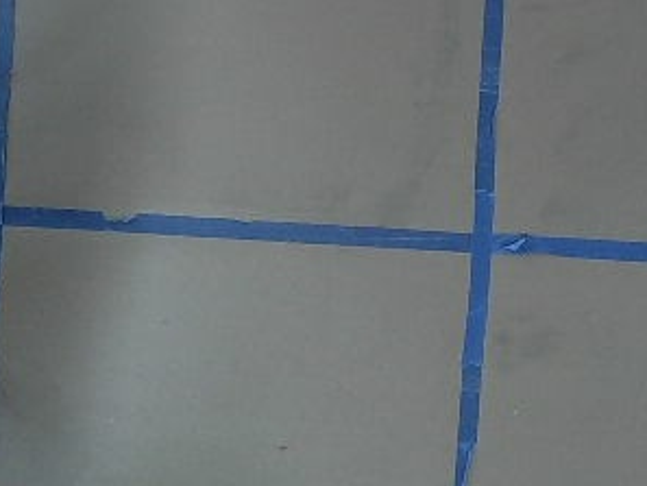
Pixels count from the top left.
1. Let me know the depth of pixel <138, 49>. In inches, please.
19.9 in
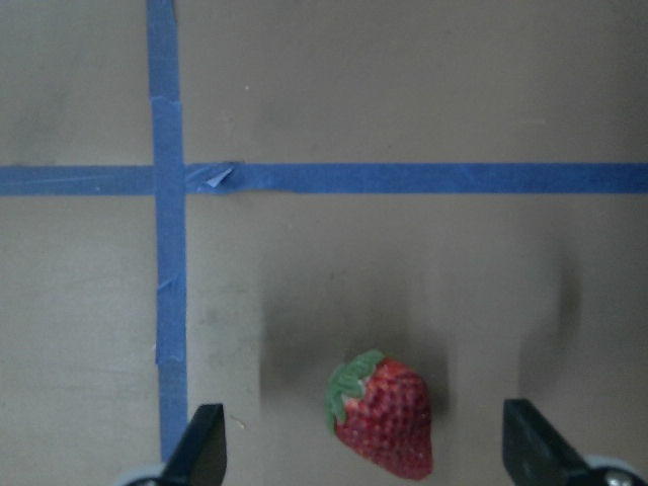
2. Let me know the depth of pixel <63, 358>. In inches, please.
6.4 in
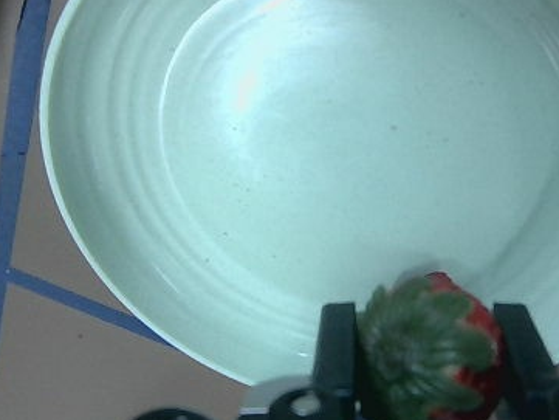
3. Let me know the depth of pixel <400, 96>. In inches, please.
8.9 in
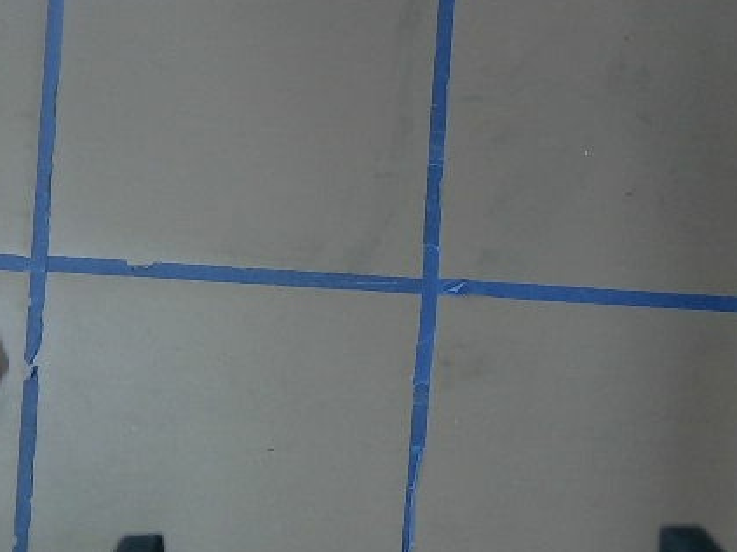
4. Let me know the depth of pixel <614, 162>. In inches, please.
20.2 in
